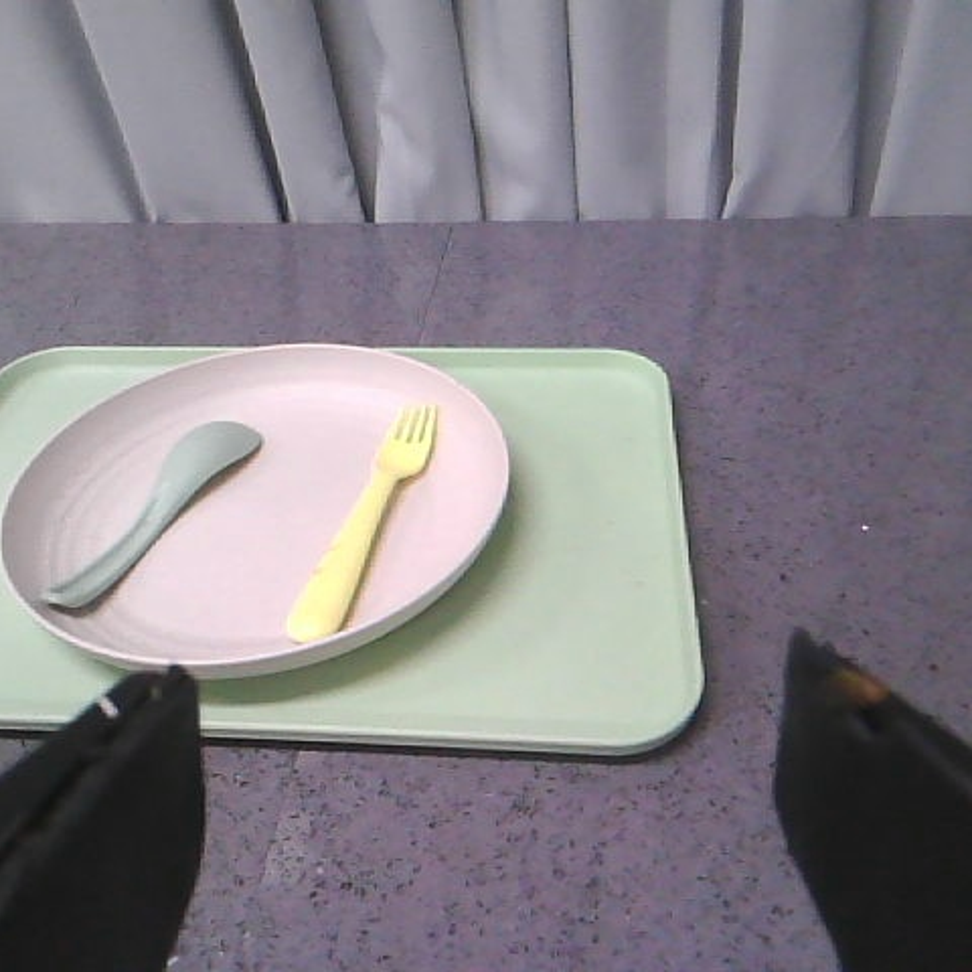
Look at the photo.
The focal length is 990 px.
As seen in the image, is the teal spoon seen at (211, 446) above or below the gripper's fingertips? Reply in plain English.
The teal spoon seen at (211, 446) appears above the gripper's fingertips in the image.
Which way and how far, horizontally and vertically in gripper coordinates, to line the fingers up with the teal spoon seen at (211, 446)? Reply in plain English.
Aligning the claw with the teal spoon seen at (211, 446) in the gripper frame takes 12.8 cm left and 9.2 cm down.
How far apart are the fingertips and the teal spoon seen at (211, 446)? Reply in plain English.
Measured at the fingertips, my distance to the teal spoon seen at (211, 446) is 39.3 cm.
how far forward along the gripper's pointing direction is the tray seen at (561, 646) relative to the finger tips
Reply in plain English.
The tray seen at (561, 646) lies ahead of the gripper tips, along the gripper axis, by 24.6 cm.
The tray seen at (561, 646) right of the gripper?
yes
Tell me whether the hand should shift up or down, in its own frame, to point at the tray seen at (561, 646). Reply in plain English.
For pointing at the tray seen at (561, 646), the required vertical shift in the gripper's own frame is down.
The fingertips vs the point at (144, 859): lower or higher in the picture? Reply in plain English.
In the picture, the fingertips appear higher than the point at (144, 859).
